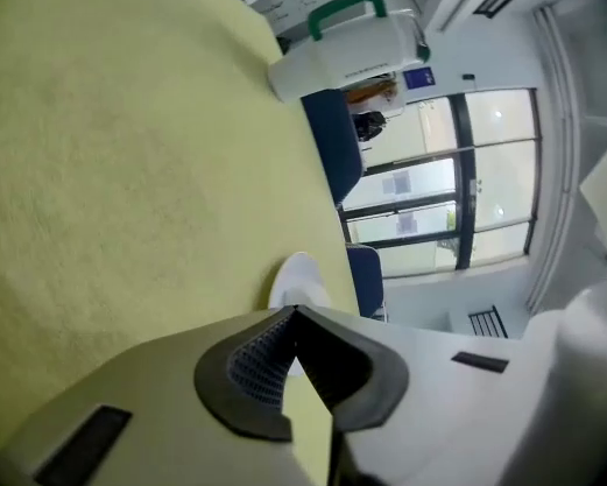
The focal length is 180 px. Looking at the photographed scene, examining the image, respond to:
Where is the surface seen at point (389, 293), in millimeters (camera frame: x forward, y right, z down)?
(3744, 1924, 1148)

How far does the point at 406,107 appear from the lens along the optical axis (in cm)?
209.9

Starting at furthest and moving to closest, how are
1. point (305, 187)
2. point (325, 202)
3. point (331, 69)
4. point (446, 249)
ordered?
point (446, 249) → point (325, 202) → point (305, 187) → point (331, 69)

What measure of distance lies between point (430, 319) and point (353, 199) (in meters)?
3.629

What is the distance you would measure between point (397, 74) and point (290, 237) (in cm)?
308.4

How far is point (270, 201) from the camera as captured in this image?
0.655ft

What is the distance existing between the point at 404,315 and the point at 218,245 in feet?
16.302

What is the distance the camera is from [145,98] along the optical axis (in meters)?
0.068

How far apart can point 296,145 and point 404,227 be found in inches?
141.17

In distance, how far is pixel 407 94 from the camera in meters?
1.815

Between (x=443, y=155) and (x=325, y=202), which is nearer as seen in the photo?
(x=325, y=202)

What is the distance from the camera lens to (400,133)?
2356 mm

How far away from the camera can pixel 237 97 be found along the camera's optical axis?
0.148 metres

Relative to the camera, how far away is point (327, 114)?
0.375 m

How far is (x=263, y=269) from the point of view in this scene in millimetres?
183

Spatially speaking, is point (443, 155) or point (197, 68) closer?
point (197, 68)

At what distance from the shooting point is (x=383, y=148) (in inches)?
101.06

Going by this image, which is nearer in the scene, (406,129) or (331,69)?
(331,69)

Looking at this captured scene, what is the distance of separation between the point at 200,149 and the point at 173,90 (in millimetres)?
57

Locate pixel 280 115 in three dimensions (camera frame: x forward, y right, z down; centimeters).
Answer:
(23.3, -3.5, -20.0)

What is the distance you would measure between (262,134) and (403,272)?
14.167ft

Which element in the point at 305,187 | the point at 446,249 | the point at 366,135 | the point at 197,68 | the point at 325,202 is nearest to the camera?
the point at 197,68

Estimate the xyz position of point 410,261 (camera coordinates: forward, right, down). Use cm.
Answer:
(356.1, 232.7, 44.6)
